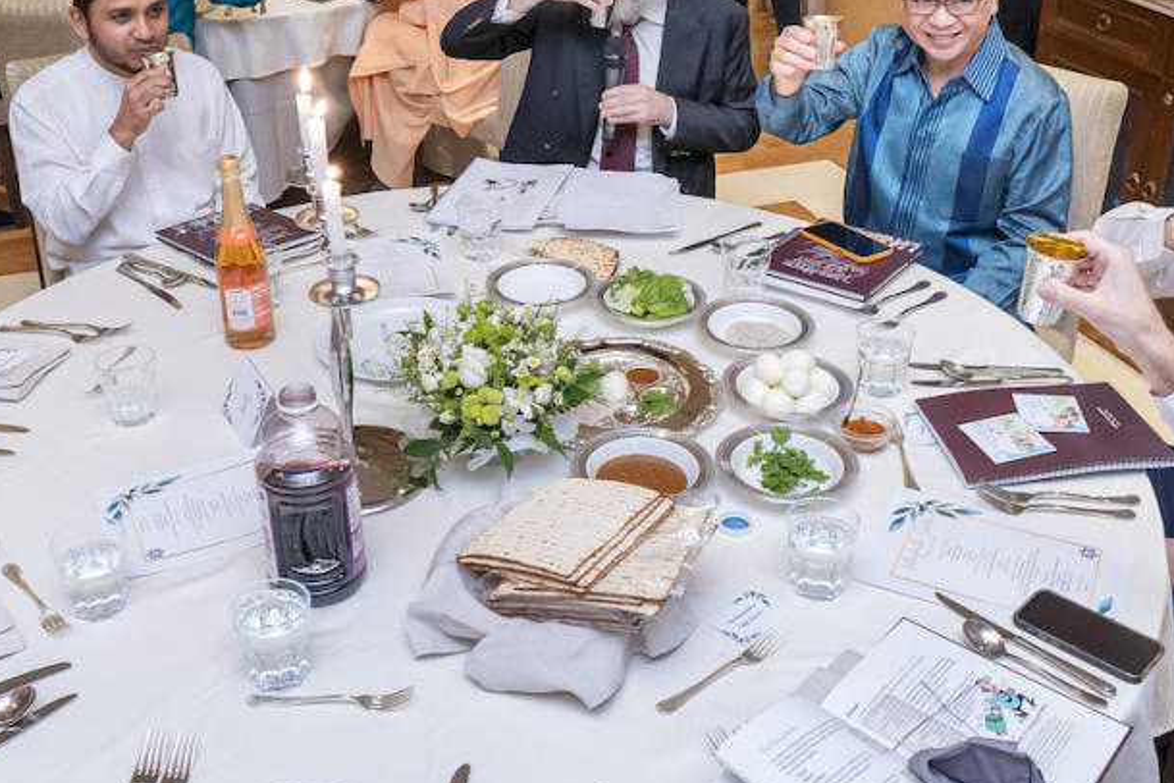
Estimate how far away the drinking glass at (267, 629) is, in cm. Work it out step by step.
Endpoints: (271, 580), (271, 693)
Actual size ~ 12.6 cm
Size in pixels = 693 - 580 = 113 px
Focal length ~ 1210 px
Distance = focal length * actual size / size in pixels = 1210 * 12.6 / 113 = 134.9 cm
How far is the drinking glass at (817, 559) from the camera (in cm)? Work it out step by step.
Endpoints: (821, 508), (822, 600)
Actual size ~ 11.3 cm
Size in pixels = sqrt((822 - 821)**2 + (600 - 508)**2) = 92 px
Distance = focal length * actual size / size in pixels = 1210 * 11.3 / 92 = 148.6 cm
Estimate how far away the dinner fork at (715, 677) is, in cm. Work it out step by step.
Endpoints: (660, 713), (779, 637)
Actual size ~ 16.1 cm
Size in pixels = sqrt((779 - 660)**2 + (713 - 637)**2) = 141 px
Distance = focal length * actual size / size in pixels = 1210 * 16.1 / 141 = 138.2 cm
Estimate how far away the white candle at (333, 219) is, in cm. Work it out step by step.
Endpoints: (327, 163), (338, 259)
Actual size ~ 13.8 cm
Size in pixels = sqrt((338 - 327)**2 + (259 - 163)**2) = 97 px
Distance = focal length * actual size / size in pixels = 1210 * 13.8 / 97 = 172.1 cm
